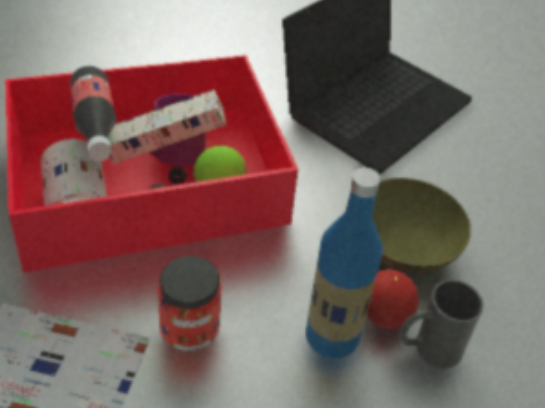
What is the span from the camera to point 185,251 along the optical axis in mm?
1094

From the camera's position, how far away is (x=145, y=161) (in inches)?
47.85

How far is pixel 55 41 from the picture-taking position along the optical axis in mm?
1441

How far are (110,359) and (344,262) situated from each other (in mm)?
340

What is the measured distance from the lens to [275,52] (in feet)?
4.82

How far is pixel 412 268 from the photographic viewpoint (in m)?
1.04

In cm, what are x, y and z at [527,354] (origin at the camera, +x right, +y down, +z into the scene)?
(35.2, 20.5, 101.1)

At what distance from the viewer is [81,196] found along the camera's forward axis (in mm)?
1037

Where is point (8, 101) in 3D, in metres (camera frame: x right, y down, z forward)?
(-0.408, -0.160, 1.119)

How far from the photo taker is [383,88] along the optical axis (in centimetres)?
138.8

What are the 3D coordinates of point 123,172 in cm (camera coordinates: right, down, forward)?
(-24.4, -5.3, 119.4)

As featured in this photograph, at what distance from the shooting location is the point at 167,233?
3.530 feet

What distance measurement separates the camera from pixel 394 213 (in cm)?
116.2
